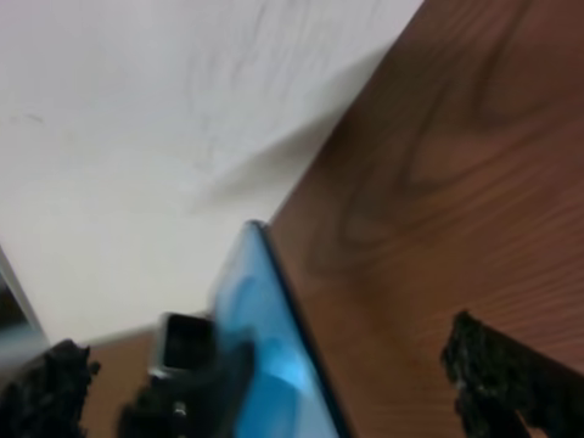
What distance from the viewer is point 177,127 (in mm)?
330

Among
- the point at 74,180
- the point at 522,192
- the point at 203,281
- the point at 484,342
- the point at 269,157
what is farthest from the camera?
the point at 203,281

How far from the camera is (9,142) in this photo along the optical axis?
0.899 ft

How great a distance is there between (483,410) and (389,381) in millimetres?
369

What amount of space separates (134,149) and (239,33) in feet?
0.445

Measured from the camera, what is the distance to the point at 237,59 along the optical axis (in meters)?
0.292

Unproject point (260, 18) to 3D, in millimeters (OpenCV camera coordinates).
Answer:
(-22, -139, 271)

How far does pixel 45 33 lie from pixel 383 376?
42.8 centimetres

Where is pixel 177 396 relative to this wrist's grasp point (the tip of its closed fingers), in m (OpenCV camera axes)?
(-0.055, 0.066, 0.124)

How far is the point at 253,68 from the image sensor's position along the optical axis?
0.307 meters

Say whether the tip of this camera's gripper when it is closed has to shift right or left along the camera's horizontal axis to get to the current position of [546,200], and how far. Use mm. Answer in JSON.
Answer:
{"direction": "right", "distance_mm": 174}

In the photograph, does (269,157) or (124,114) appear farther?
(269,157)

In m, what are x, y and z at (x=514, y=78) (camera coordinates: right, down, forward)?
(0.146, -0.093, 0.276)

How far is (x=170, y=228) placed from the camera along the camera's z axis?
1.599 feet

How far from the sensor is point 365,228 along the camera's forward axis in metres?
0.420

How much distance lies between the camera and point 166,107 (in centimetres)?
30.6

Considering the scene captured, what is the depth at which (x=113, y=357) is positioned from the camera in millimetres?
820

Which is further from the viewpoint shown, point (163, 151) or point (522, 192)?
point (163, 151)

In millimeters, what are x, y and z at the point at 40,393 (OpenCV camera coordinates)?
(-48, 34, 71)

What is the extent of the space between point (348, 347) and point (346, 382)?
0.051 metres

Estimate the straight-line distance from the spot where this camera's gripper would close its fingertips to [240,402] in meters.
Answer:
0.114

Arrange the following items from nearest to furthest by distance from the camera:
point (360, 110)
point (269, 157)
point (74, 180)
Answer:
1. point (74, 180)
2. point (360, 110)
3. point (269, 157)

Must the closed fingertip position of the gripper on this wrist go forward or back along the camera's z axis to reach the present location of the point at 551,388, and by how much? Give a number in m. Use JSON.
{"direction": "back", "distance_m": 0.026}

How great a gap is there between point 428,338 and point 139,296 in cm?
49.2

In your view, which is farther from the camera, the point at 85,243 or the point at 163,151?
the point at 85,243

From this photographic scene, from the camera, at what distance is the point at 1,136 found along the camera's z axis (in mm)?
266
